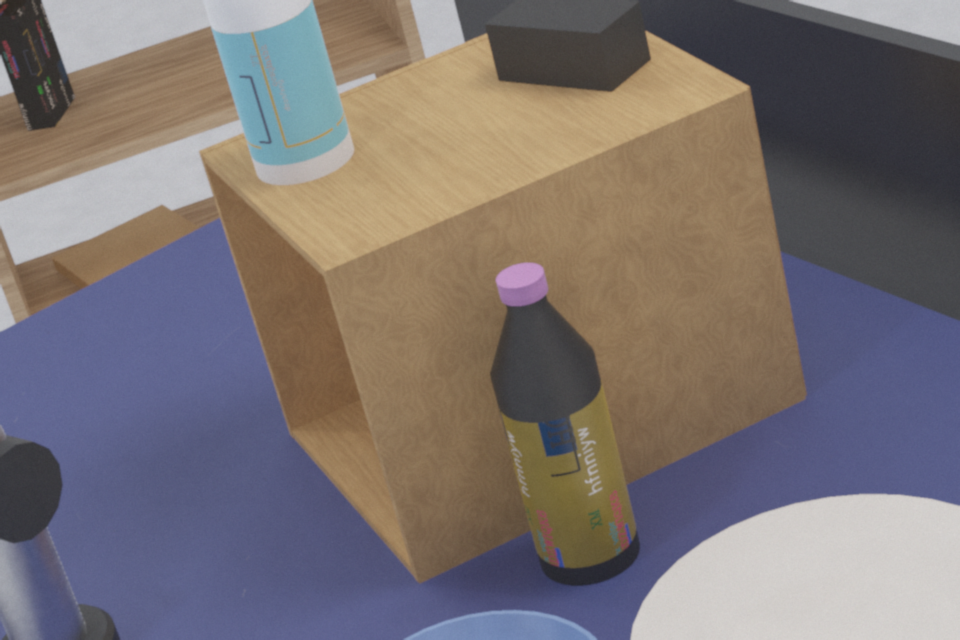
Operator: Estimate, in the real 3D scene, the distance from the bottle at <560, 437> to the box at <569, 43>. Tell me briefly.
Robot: Somewhere around 0.28 m.
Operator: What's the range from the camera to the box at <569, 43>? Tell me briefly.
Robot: It's 1.53 m away.
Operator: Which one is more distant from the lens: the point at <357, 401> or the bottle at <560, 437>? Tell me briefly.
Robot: The point at <357, 401>, it's more distant.
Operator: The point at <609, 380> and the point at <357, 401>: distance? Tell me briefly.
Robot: 0.27 m or so.
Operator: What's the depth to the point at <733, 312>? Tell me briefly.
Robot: It's roughly 1.55 m from the lens.
